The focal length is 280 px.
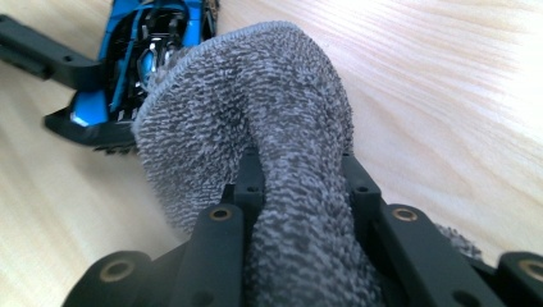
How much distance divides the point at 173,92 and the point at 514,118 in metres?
0.15

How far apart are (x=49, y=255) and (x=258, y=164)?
0.12 metres

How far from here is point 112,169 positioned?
0.483 feet

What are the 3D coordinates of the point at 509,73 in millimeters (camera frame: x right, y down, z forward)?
(126, -42, 146)

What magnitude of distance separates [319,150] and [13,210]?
0.16m

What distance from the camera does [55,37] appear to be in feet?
0.70

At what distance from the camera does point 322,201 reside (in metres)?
0.07

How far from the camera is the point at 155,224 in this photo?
0.13 metres

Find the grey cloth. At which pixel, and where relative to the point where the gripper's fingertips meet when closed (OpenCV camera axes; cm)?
[256, 101], offset (-1.3, -2.3, -2.6)

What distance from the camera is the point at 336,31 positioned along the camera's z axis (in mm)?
178

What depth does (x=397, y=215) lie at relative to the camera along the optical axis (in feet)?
0.23

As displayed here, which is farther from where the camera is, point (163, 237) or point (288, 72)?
point (163, 237)

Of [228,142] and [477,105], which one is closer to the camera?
[228,142]

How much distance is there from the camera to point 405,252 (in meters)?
0.06

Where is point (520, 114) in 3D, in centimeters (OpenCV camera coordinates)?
(12.1, -1.9, 13.4)

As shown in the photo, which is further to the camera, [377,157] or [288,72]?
[377,157]

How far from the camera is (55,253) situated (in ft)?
0.42

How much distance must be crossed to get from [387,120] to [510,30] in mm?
99
